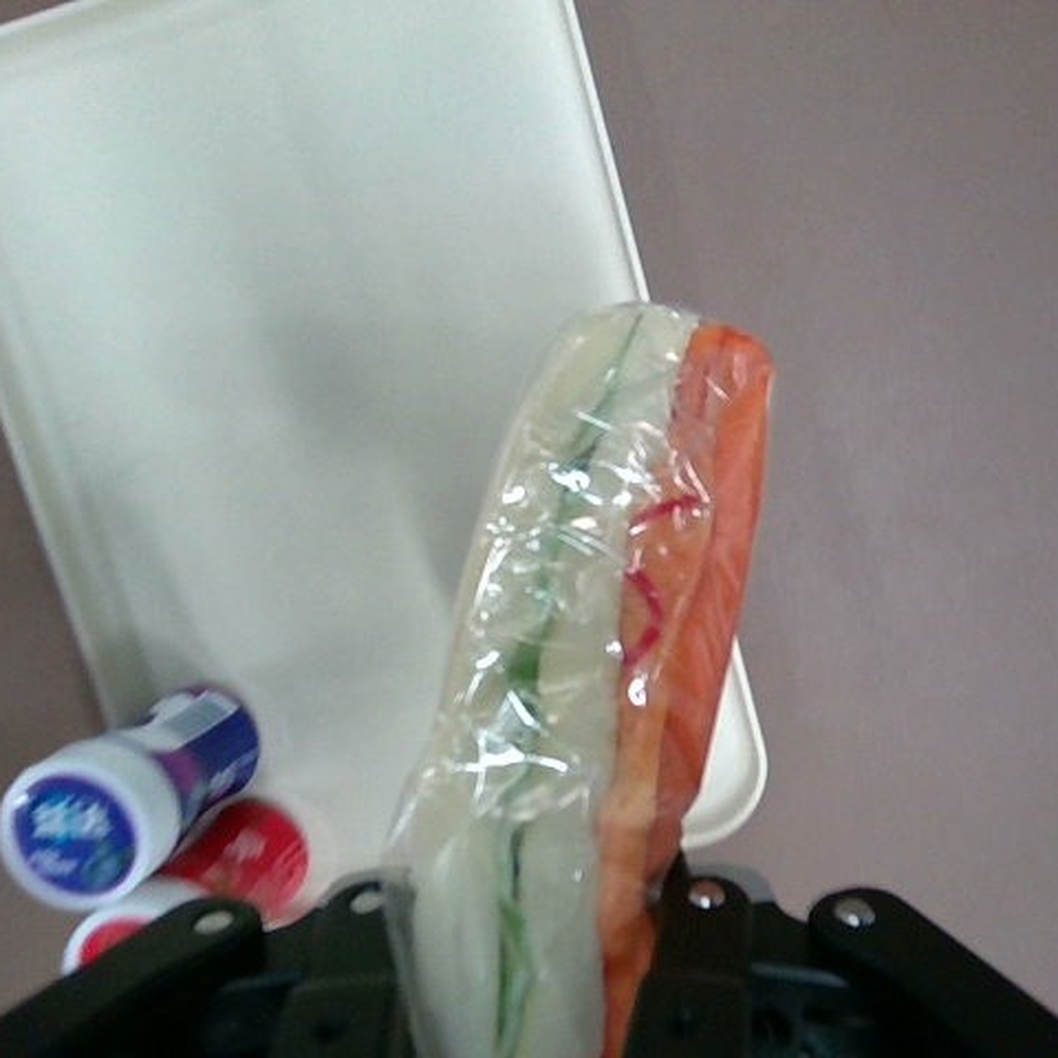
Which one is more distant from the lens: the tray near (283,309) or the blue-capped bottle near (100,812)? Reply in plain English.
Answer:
In this photo, of the tray near (283,309) and the blue-capped bottle near (100,812), the more distant one is the tray.
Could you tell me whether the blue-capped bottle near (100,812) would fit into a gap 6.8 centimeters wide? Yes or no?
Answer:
yes
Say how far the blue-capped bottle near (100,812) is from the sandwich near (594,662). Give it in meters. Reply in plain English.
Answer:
The 3D distance between the blue-capped bottle near (100,812) and the sandwich near (594,662) comes to 0.249 meters.
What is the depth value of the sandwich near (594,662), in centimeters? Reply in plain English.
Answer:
Along the camera's viewing axis, the sandwich near (594,662) is 12.0 centimeters out.
